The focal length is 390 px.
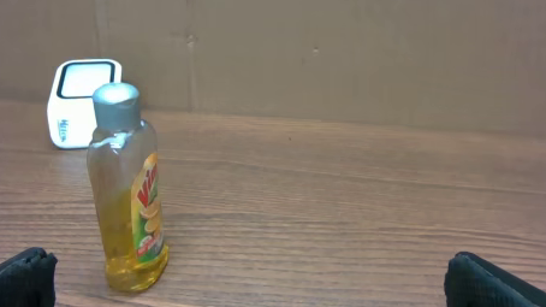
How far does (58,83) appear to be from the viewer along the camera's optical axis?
51.5 cm

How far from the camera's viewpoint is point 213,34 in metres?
0.58

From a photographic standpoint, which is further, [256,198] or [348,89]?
[348,89]

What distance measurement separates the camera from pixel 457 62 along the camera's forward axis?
571 millimetres

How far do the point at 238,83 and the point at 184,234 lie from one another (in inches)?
11.87

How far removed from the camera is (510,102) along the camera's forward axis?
595mm

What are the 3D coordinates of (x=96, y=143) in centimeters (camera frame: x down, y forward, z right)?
(-0.7, 26.9, -12.4)

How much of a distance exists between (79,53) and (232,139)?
296mm

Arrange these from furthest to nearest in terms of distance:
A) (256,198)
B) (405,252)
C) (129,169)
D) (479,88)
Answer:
(479,88) > (256,198) > (405,252) > (129,169)

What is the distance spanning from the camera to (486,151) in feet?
1.87

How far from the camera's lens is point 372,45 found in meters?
0.57

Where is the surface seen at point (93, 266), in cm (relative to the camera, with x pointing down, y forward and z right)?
(9.8, 33.9, -15.6)

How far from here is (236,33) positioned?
0.57 m

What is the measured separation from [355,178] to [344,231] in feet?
0.34

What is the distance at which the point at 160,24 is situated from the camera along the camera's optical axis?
1.896ft

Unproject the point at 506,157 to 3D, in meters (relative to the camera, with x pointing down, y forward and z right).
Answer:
(0.004, 0.558, 0.329)

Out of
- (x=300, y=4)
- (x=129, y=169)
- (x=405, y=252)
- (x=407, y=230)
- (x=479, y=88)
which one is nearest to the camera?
(x=129, y=169)

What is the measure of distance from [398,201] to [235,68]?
31.4 cm

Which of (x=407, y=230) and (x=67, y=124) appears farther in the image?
(x=67, y=124)

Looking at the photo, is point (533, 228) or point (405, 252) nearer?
point (405, 252)

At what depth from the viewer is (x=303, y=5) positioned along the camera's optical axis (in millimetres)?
548

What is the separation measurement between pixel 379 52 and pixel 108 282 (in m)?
0.46

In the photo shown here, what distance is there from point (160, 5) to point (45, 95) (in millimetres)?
274
